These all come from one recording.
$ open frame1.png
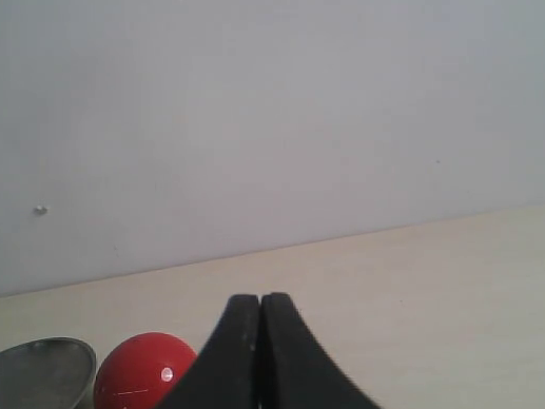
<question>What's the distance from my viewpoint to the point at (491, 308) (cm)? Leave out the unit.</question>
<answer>48.9</answer>
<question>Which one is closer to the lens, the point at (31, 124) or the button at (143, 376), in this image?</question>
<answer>button at (143, 376)</answer>
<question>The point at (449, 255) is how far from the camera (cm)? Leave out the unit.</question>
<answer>58.8</answer>
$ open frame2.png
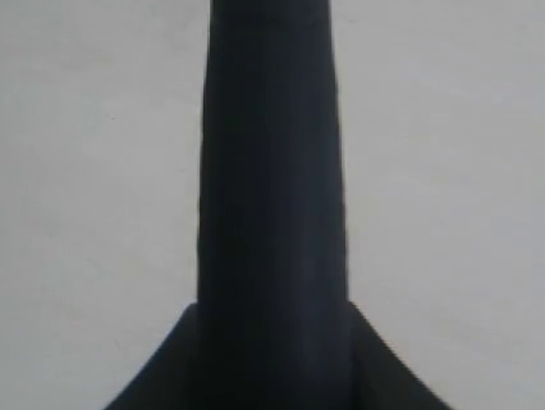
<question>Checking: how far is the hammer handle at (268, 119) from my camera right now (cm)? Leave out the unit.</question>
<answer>8.1</answer>
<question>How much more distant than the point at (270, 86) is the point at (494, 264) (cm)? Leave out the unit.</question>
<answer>18.3</answer>
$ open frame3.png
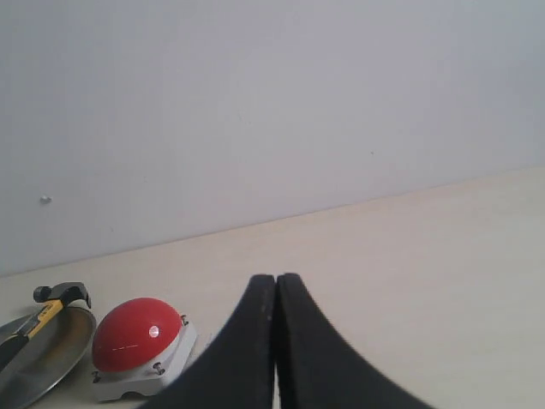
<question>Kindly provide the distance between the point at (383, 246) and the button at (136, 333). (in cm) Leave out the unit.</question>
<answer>31.7</answer>
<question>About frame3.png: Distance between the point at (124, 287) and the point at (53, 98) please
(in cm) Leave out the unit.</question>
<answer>29.5</answer>
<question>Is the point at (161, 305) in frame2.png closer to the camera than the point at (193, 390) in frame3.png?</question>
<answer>No.</answer>
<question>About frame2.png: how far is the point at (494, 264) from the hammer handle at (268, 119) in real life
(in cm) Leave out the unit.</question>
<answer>20.9</answer>
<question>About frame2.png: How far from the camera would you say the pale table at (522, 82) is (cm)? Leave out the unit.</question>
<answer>26.4</answer>
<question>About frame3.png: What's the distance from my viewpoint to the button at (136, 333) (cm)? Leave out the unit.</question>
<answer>40.8</answer>
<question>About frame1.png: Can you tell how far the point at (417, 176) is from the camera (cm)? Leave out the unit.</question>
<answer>66.6</answer>
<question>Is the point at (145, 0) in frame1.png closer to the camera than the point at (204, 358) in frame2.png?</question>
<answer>No.</answer>
